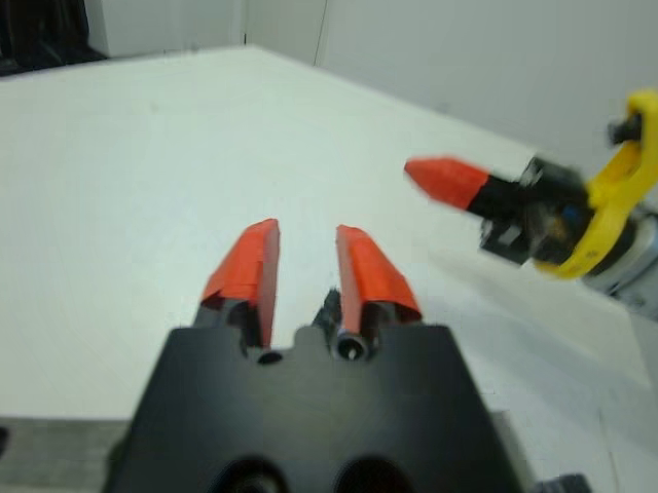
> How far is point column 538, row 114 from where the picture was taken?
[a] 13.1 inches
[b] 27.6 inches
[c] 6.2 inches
b
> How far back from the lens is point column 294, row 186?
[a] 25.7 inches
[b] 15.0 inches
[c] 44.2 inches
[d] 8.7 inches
b
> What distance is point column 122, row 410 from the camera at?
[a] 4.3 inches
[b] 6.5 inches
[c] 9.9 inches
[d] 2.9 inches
b
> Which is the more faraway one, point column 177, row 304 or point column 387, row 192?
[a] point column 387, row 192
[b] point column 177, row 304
a
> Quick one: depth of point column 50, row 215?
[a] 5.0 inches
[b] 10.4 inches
b
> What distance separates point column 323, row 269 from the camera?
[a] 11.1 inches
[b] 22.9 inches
a
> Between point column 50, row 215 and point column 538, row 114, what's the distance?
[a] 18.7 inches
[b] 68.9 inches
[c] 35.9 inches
c
